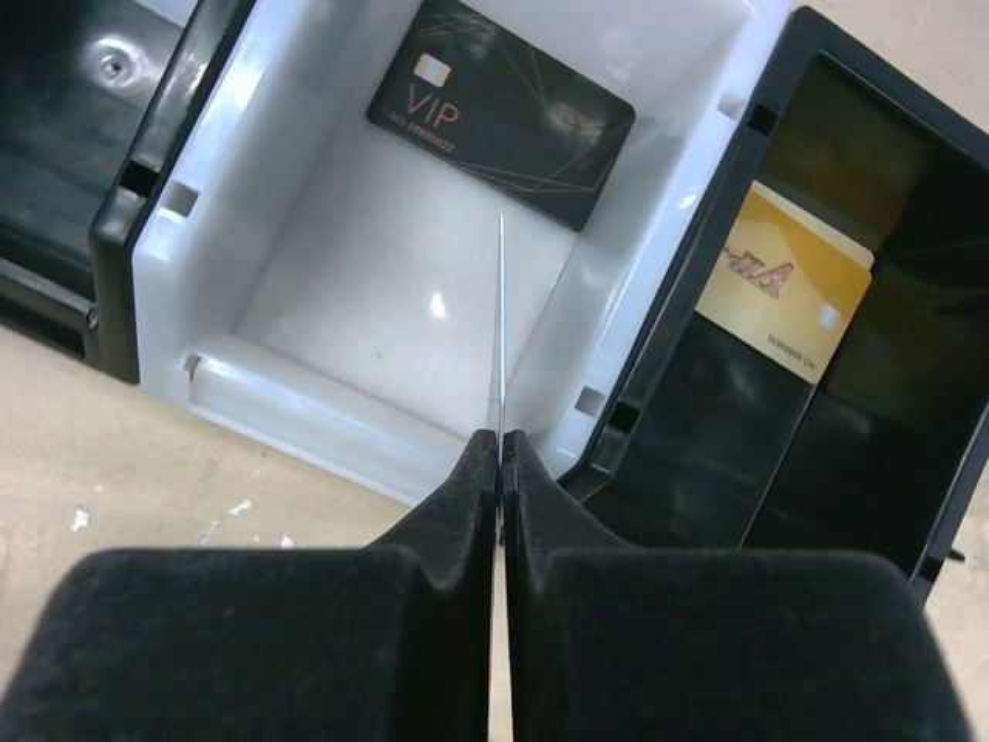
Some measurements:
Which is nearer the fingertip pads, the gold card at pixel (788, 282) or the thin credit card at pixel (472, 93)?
thin credit card
